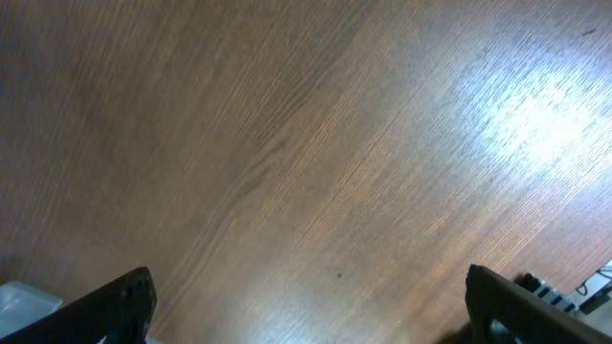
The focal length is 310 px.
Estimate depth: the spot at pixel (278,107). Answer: 29.6 centimeters
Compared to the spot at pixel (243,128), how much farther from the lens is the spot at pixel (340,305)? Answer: 6.9 centimeters
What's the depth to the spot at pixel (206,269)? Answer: 36.1 centimeters
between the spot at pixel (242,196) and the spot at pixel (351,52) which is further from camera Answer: The spot at pixel (242,196)
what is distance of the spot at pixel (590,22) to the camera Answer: 26.4 centimeters
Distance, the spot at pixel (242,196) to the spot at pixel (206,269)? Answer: 10.7 centimeters
